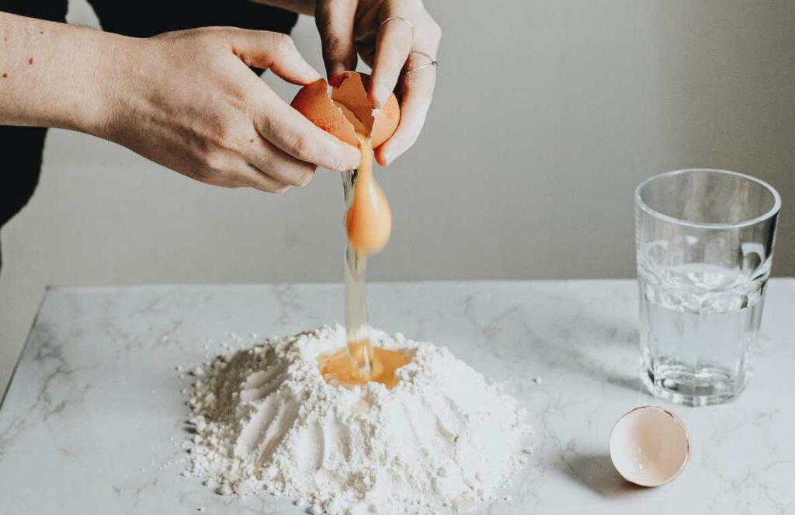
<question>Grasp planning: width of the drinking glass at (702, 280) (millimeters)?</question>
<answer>About 71 millimeters.</answer>
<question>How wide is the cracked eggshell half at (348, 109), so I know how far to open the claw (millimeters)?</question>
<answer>My estimate is 35 millimeters.</answer>
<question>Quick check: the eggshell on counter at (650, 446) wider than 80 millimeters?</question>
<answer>No</answer>
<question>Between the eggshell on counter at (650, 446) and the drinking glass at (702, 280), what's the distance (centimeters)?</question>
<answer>Somewhere around 11.3 centimeters.</answer>
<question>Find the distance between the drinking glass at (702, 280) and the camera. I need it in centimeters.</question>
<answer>Maybe 85.1 centimeters.</answer>
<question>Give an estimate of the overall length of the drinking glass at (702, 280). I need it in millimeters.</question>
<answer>around 133 millimeters</answer>
